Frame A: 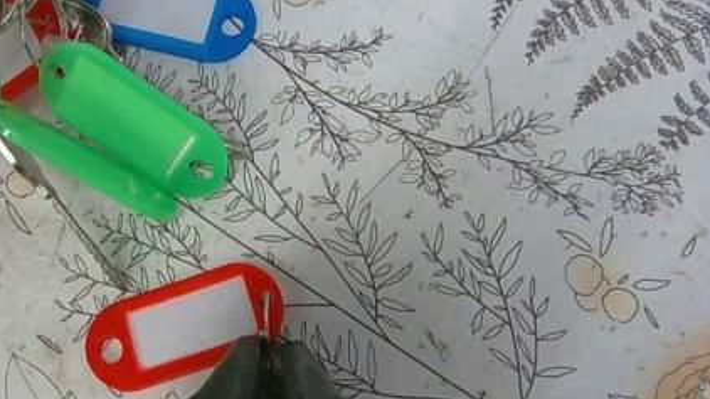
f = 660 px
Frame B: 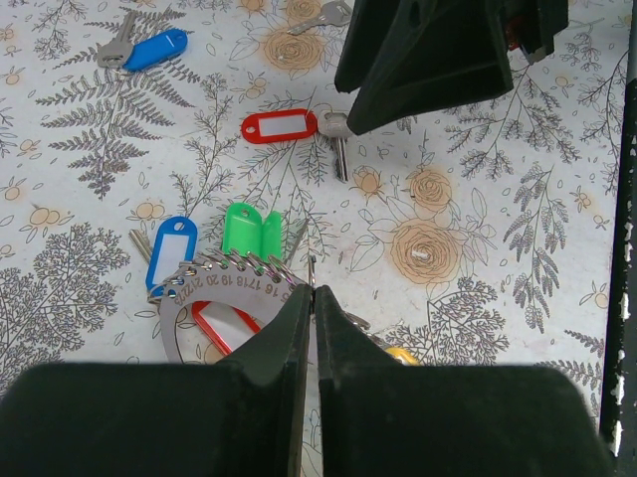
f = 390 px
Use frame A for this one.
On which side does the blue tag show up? Left
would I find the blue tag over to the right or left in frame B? Left
